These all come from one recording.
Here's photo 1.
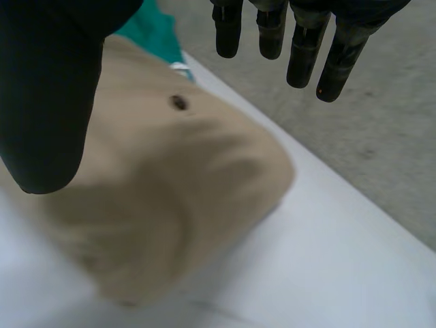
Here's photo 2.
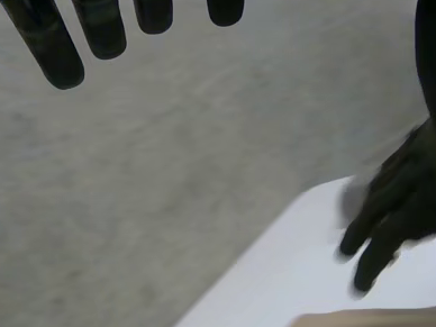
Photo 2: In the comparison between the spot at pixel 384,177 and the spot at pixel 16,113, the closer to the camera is the spot at pixel 384,177.
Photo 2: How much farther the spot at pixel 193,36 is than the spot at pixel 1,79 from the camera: 9.6 inches.
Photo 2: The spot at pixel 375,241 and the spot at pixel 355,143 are 37.0 inches apart.
